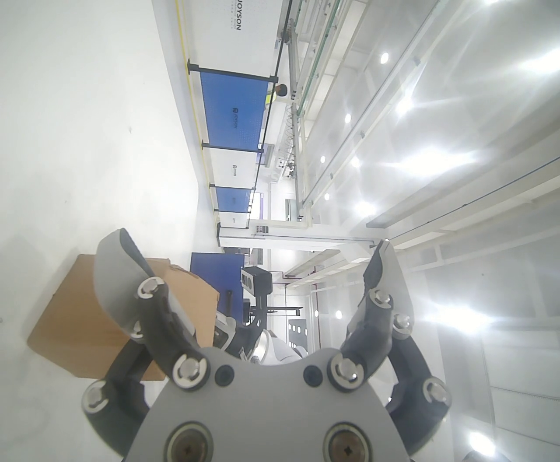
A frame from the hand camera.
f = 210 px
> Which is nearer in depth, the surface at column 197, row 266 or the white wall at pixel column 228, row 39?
The surface at column 197, row 266
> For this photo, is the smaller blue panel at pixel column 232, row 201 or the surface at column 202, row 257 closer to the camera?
The surface at column 202, row 257
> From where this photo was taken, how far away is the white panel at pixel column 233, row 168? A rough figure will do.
Roughly 4.2 m
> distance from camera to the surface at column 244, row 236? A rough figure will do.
Roughly 6.5 m
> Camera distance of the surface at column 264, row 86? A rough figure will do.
Roughly 2.8 m
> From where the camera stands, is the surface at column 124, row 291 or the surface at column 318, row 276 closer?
The surface at column 124, row 291
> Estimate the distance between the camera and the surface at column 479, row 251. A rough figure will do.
Roughly 3.7 m
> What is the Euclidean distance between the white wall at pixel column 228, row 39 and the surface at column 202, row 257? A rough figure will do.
Roughly 2.7 m
